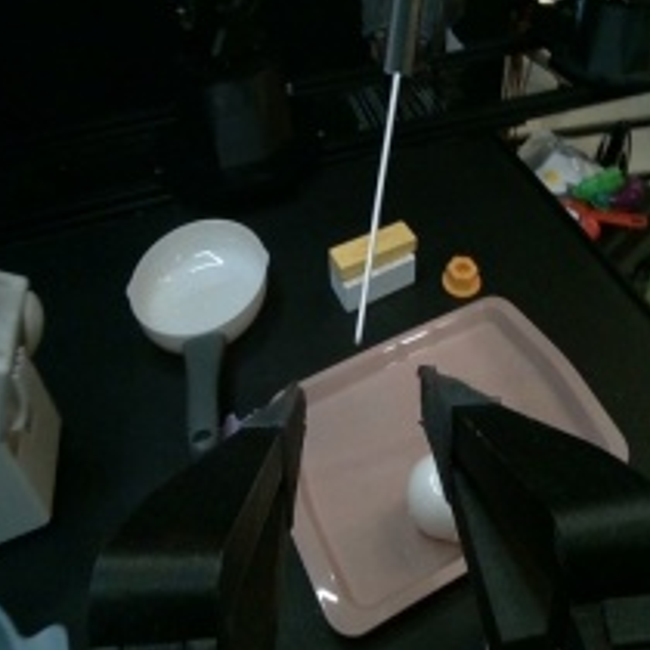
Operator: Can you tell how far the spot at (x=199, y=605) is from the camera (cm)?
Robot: 7.0
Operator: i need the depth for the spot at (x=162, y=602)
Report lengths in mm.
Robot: 71
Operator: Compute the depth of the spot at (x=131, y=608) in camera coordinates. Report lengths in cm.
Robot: 7.1
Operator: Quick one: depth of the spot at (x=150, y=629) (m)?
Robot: 0.071
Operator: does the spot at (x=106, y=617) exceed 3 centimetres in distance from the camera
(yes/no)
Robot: yes
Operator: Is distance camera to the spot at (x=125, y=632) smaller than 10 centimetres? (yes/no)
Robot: yes
